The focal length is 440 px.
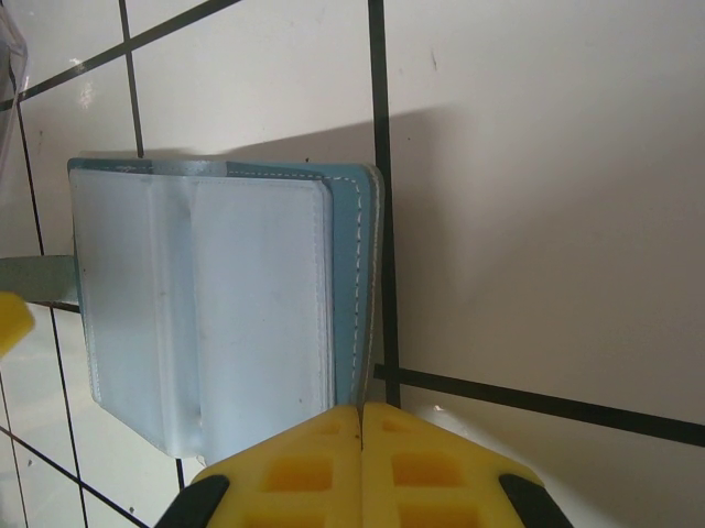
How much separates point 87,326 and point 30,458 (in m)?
0.174

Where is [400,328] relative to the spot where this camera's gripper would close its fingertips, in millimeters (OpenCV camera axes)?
(9, -20, 10)

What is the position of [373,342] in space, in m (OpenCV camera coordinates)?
(0.005, 0.018, 0.108)

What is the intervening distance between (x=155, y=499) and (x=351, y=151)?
0.577 feet

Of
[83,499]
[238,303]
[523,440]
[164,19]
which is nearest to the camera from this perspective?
[523,440]

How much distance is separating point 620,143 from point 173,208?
112mm

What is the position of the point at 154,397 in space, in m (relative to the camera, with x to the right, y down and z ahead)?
(-0.067, 0.044, 0.147)

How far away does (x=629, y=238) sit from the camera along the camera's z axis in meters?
0.074

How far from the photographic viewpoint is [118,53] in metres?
0.152

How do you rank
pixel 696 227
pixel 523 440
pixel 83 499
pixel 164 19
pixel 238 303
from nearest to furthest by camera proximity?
pixel 696 227, pixel 523 440, pixel 238 303, pixel 164 19, pixel 83 499

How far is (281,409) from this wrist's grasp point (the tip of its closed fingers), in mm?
26

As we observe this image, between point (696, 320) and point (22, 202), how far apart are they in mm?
273

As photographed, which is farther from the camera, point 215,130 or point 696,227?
point 215,130

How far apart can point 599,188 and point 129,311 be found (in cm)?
14.5

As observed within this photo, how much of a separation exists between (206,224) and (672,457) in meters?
0.113

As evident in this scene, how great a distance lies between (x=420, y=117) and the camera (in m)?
0.093

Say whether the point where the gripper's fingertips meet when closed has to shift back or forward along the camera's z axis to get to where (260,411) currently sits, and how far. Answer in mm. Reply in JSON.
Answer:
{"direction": "forward", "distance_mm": 22}

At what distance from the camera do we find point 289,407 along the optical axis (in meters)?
0.107

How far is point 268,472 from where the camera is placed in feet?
0.221

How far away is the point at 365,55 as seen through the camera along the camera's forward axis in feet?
0.320

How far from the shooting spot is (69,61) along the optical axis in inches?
6.77

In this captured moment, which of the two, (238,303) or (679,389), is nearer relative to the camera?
(679,389)

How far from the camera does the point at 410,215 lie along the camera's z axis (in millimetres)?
97

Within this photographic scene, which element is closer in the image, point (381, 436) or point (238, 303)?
point (381, 436)

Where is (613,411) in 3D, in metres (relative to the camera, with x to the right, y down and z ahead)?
(0.048, 0.027, 0.080)

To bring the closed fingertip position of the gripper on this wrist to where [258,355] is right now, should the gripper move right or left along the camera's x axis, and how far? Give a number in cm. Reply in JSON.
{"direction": "left", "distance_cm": 2.6}

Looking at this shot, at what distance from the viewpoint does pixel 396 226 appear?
100 millimetres
